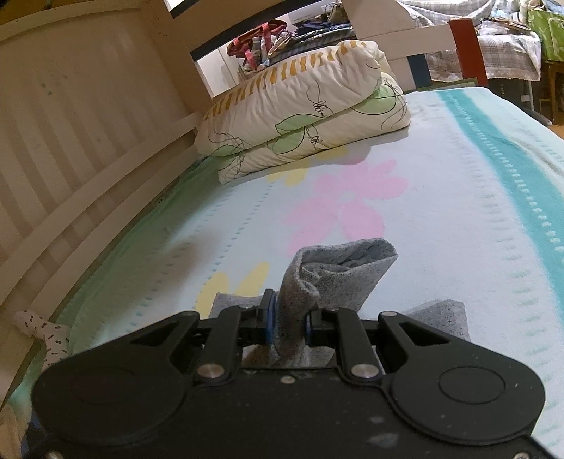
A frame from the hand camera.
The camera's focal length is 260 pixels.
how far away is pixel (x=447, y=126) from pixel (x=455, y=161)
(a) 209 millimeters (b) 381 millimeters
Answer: (a)
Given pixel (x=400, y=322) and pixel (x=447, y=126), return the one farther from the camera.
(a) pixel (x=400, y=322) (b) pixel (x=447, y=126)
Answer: (b)
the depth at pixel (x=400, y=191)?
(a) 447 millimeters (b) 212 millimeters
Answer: (a)
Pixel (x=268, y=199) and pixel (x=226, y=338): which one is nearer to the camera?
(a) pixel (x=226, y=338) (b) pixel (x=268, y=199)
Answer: (a)
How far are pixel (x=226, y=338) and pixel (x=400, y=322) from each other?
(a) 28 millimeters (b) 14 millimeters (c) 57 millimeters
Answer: (c)
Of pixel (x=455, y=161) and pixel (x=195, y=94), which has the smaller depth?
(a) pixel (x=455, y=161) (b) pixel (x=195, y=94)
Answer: (a)
